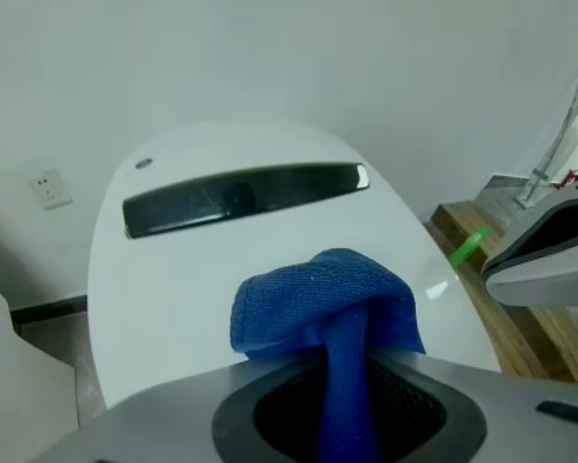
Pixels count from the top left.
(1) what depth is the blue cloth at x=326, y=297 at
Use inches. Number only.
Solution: 3.5
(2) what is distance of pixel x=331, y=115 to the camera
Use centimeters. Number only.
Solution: 41.6
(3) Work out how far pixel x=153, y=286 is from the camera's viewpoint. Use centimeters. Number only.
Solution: 17.3
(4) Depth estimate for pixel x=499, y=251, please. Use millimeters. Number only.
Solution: 92
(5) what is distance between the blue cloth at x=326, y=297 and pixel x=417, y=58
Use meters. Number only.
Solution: 0.549
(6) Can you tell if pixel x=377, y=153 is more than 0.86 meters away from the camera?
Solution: no
